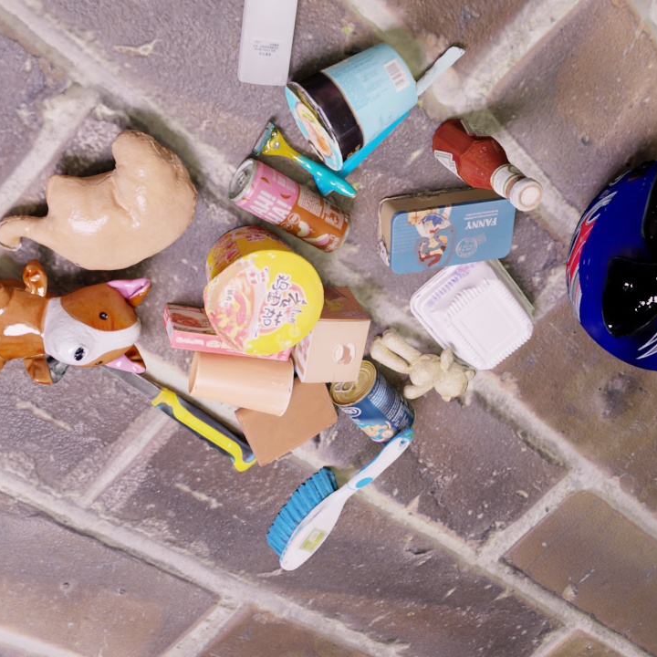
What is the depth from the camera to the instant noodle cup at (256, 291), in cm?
100.9
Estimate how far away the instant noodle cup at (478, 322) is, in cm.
116.7
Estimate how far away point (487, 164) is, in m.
0.932
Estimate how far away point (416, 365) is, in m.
1.144
